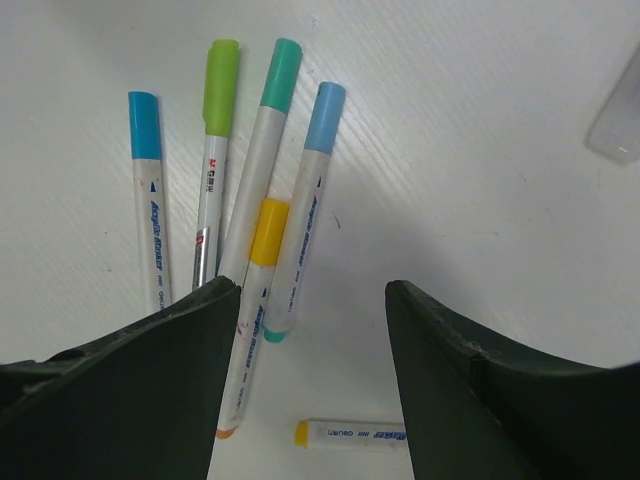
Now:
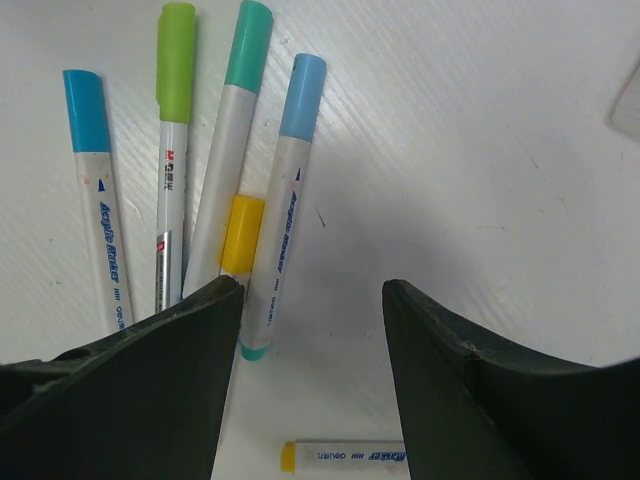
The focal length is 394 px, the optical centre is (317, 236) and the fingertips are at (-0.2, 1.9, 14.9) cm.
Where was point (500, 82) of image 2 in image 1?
[493, 108]
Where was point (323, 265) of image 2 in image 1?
[338, 261]
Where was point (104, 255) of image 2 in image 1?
[152, 246]
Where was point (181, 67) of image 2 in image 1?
[225, 91]
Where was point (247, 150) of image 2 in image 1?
[276, 161]
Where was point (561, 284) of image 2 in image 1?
[547, 285]
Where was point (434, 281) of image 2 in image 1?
[435, 279]
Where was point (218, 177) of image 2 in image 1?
[251, 183]
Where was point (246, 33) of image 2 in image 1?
[280, 64]
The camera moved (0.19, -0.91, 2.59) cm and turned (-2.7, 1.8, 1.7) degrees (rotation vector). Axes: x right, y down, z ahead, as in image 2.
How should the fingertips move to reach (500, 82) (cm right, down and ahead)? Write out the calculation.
Match in image 1: (493, 108)
Lens distortion: small
Without the rotation = (493, 108) rotated by (2.7, -1.8, -1.7) degrees = (477, 84)
Shift in x = 477 − 500 = -23 px
Pixels from centre = 477 − 317 = 160 px
Depth = (focal length × move right − pixels from centre × move ahead) ÷ shift = (394 × 0.19 − 160 × 2.59) ÷ (-23) = (74.86 − 414.4) ÷ (-23) = -339.54 ÷ (-23) = 14.8 cm
Right of the camera = (x − centre x) × depth ÷ focal length = (500 − 317) × 14.8 ÷ 394 = 6.9 cm
Down from the camera = (y − centre y) × depth ÷ focal length = (82 − 236) × 14.8 ÷ 394 = -5.8 cm
Offset = (right, down, depth) − fingertips = (6.9, -5.8, 14.8) − (-0.2, 1.9, 14.9) = (7.1, -7.7, -0.1) cm
Between the fingers? no
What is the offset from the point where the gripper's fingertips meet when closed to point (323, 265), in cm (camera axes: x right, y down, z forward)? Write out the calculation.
Match in image 1: (338, 261)
Lens distortion: small
Without the rotation = (338, 261) rotated by (2.7, -1.8, -1.7) degrees = (326, 242)
Shift in y = 242 − 265 = -23 px
Pixels from centre = 242 − 236 = 6 px
Depth = (focal length × move down − pixels from centre × move ahead) ÷ shift = (394 × (-0.91) − 6 × 2.59) ÷ (-23) = (-358.54 − 15.54) ÷ (-23) = -374.08 ÷ (-23) = 16.3 cm
Right of the camera = (x − centre x) × depth ÷ focal length = (323 − 317) × 16.3 ÷ 394 = 0.2 cm
Down from the camera = (y − centre y) × depth ÷ focal length = (265 − 236) × 16.3 ÷ 394 = 1.2 cm
Offset = (right, down, depth) − fingertips = (0.2, 1.2, 16.3) − (-0.2, 1.9, 14.9) = (0.4, -0.7, 1.4) cm
Between the fingers? maybe
